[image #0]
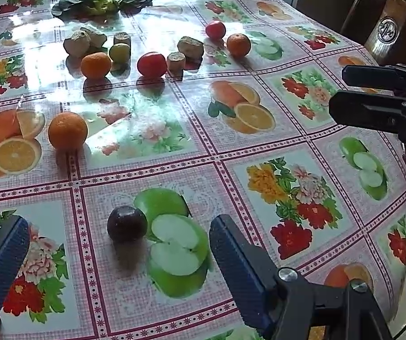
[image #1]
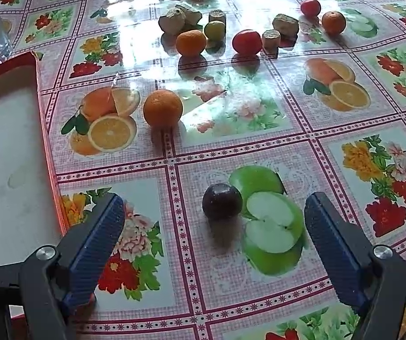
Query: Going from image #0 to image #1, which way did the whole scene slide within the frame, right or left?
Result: Right
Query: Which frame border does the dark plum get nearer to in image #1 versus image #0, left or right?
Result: Right
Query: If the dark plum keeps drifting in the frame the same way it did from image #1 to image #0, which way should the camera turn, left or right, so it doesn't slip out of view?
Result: Left
